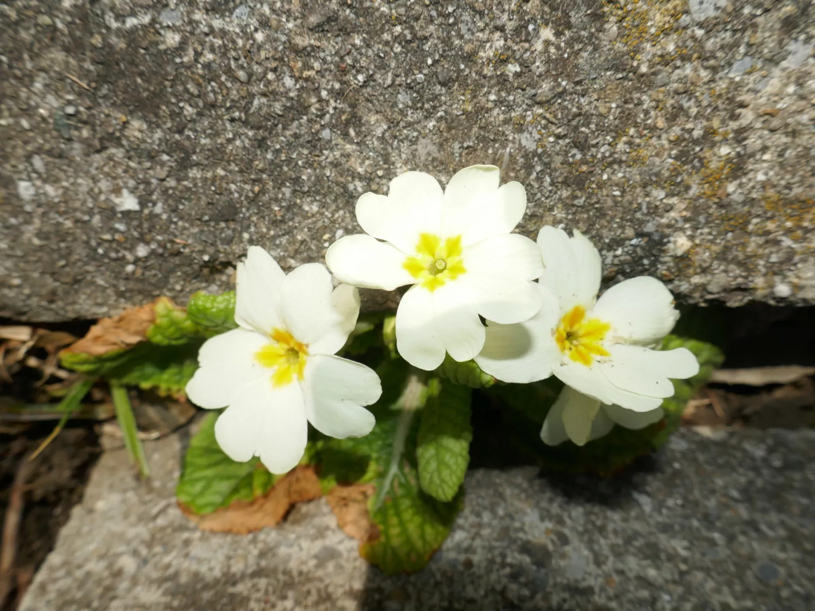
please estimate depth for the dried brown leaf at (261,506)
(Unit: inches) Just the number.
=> 4.5
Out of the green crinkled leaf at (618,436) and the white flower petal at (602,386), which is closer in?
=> white flower petal
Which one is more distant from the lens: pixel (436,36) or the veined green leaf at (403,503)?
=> veined green leaf at (403,503)
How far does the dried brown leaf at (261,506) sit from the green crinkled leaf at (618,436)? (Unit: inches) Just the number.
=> 2.5
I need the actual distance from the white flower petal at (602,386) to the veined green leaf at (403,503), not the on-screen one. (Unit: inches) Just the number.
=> 1.7
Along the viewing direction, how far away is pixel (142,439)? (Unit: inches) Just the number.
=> 5.1
